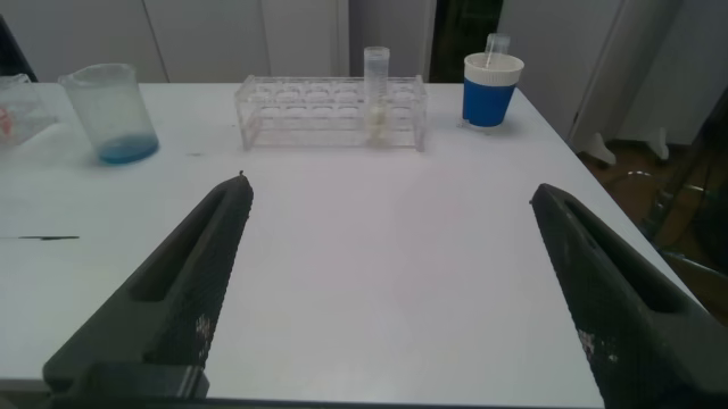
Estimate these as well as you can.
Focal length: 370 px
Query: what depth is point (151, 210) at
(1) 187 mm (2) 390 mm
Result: 2
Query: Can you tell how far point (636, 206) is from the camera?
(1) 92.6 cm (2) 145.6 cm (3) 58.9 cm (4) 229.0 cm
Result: 2
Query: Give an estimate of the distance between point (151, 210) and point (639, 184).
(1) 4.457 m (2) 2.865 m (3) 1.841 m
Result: 3
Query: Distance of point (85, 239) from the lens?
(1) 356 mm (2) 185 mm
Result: 1
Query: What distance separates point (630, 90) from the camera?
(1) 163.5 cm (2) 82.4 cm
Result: 1
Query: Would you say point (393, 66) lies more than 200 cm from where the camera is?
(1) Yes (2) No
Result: 2
